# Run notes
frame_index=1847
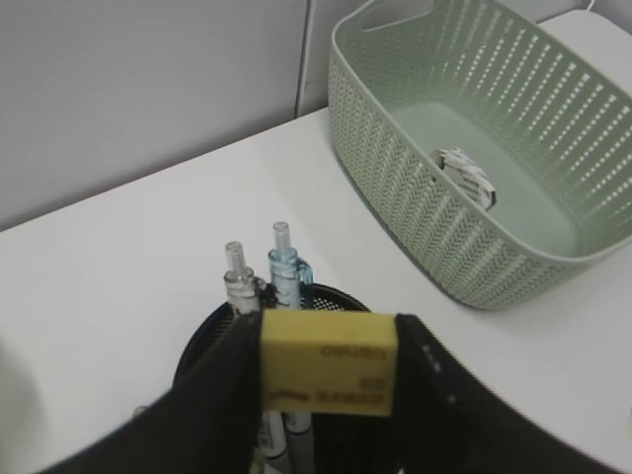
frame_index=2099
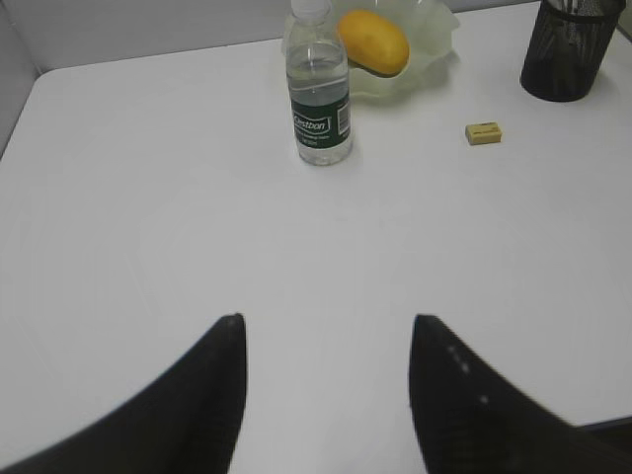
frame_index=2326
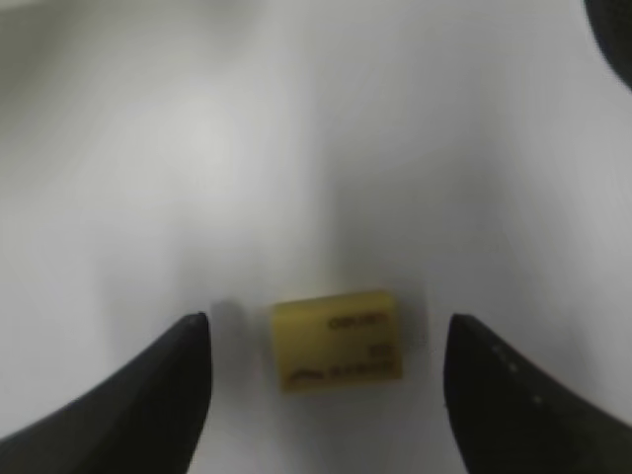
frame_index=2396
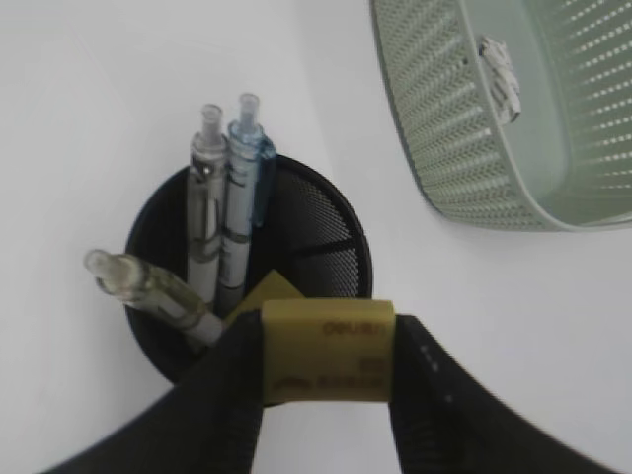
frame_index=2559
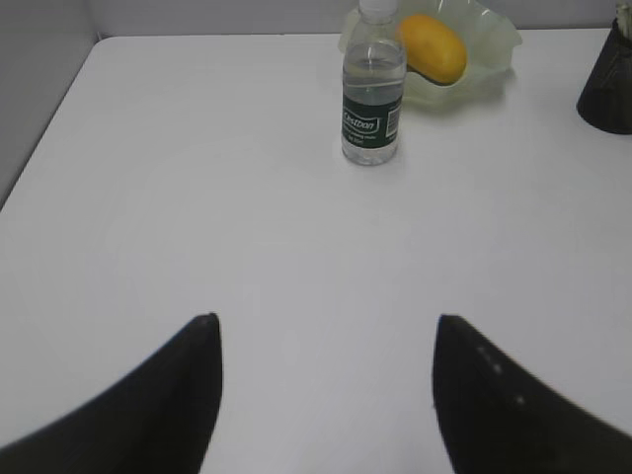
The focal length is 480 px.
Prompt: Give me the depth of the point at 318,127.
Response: About 55.4 centimetres

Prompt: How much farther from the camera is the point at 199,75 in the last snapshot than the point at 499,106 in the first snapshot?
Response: 25.0 centimetres

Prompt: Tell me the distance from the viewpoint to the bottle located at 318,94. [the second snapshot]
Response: About 45.0 centimetres

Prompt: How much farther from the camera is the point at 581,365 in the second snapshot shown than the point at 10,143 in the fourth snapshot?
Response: 12.2 centimetres

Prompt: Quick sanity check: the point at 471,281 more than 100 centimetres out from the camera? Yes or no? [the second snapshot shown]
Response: No

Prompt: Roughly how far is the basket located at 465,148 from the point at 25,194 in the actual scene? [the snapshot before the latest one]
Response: About 21.0 centimetres

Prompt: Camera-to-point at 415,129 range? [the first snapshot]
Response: About 39.2 centimetres

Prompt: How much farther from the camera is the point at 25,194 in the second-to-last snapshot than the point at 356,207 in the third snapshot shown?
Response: 10.1 centimetres

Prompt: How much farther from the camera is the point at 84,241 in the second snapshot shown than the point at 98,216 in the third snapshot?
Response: 33.8 centimetres

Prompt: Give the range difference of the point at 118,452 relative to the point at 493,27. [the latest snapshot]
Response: About -54.5 centimetres

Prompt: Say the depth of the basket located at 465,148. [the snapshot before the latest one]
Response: About 23.7 centimetres

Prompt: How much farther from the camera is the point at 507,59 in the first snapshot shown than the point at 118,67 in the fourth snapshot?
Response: 10.5 centimetres

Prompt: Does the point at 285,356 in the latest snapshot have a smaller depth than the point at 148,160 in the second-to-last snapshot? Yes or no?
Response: No

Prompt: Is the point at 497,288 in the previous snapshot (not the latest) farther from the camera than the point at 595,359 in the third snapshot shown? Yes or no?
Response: Yes

